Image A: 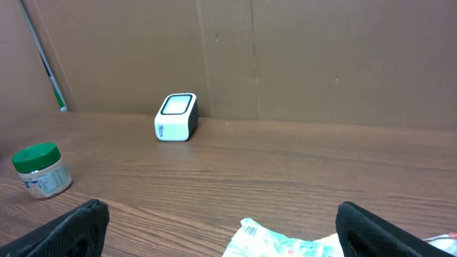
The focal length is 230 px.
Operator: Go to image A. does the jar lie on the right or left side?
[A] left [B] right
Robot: A
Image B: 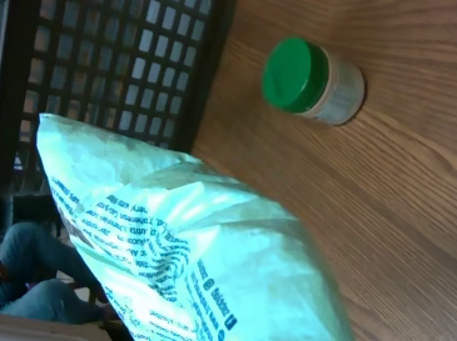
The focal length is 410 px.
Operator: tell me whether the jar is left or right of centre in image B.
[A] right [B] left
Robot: A
